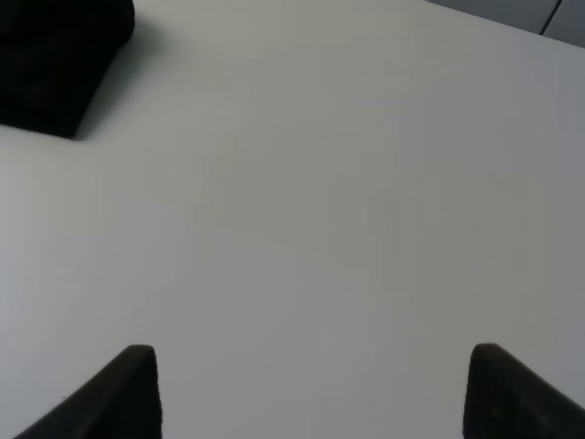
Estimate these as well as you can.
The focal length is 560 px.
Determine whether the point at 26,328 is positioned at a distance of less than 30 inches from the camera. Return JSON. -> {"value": true}
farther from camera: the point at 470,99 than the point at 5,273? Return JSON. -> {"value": true}
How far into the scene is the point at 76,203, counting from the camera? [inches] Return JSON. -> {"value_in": 17}
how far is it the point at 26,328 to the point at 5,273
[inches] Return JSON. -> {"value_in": 2}
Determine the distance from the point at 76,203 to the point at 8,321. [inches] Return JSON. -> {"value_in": 4}
